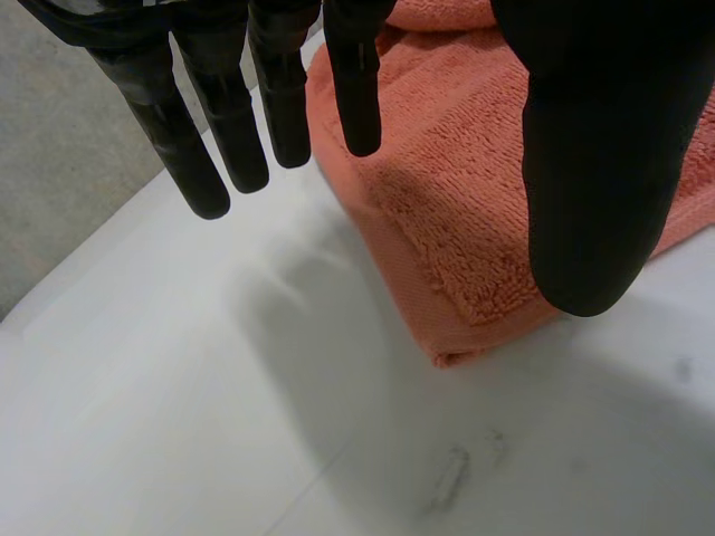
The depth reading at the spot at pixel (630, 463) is 8.3 centimetres.
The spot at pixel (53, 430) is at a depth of 23.1 centimetres.
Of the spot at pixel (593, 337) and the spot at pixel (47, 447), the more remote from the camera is the spot at pixel (47, 447).
